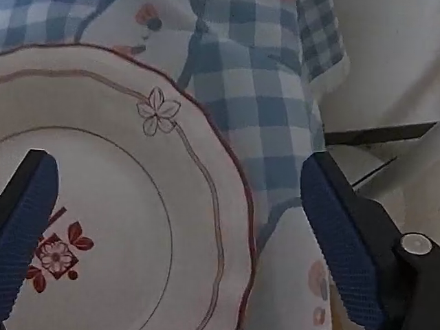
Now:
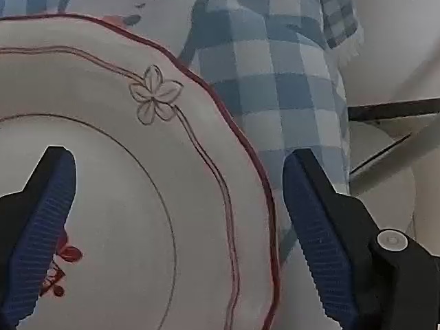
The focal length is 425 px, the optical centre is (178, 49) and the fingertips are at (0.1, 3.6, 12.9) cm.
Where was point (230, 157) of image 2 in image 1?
[218, 163]
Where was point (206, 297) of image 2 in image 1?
[197, 275]
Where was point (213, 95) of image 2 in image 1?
[205, 113]
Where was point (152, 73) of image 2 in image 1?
[155, 94]
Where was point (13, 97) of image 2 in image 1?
[37, 112]
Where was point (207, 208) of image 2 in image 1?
[199, 204]
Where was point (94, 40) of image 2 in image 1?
[106, 66]
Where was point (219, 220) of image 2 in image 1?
[208, 213]
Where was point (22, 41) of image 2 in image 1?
[45, 65]
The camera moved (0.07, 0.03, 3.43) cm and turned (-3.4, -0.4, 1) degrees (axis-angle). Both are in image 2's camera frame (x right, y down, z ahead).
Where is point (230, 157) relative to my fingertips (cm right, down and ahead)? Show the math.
Match in image 1: (218, 163)
Lens distortion: small
With the camera's turn undone = (218, 163) rotated by (3.4, 0.4, -1) degrees = (222, 136)
Parallax in y = 136 - 157 = -21 px
Pixels from centre = 136 - 49 = 87 px
Depth = (focal length * move down - pixels from centre * move ahead) / parallax = (425 * 0.03 - 87 * 3.43) / (-21) = (12.75 - 298.41) / (-21) = -285.66 / (-21) = 13.6 cm
Right of the camera = (x - centre x) * depth / focal length = (230 - 178) * 13.6 / 425 = 1.7 cm
Down from the camera = (y - centre y) * depth / focal length = (157 - 49) * 13.6 / 425 = 3.5 cm
Offset = (right, down, depth) - fingertips = (1.7, 3.5, 13.6) - (0.1, 3.6, 12.9) = (1.6, -0.1, 0.7) cm
Between the fingers? maybe
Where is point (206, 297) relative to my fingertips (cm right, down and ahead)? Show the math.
Match in image 1: (197, 275)
Lens distortion: significant, but it mostly cancels in the depth
With the camera's turn undone = (197, 275) rotated by (3.4, 0.4, -1) degrees = (203, 243)
Parallax in y = 243 - 297 = -54 px
Pixels from centre = 243 - 49 = 194 px
Depth = (focal length * move down - pixels from centre * move ahead) / parallax = (425 * 0.03 - 194 * 3.43) / (-54) = (12.75 - 665.42) / (-54) = -652.67 / (-54) = 12.1 cm
Right of the camera ~ 0.9 cm
Down from the camera ~ 8.1 cm
Offset = (right, down, depth) - fingertips = (0.9, 8.1, 12.1) - (0.1, 3.6, 12.9) = (0.8, 4.5, -0.8) cm
Between the fingers? no
